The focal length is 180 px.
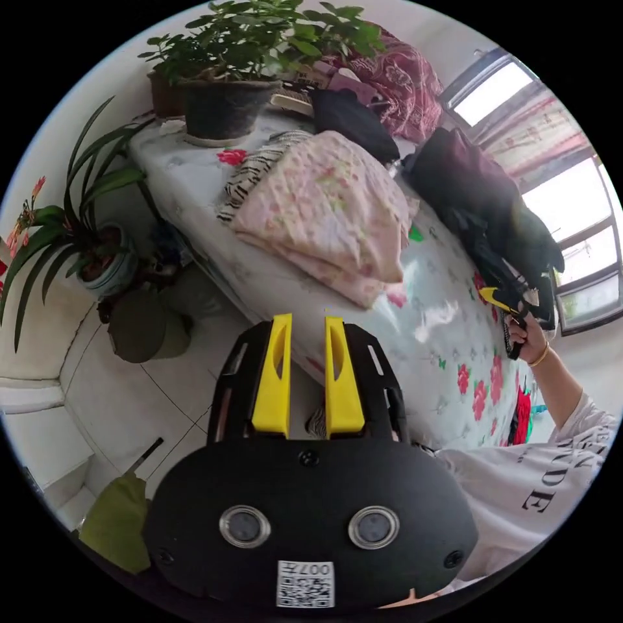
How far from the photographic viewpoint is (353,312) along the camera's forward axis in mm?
291
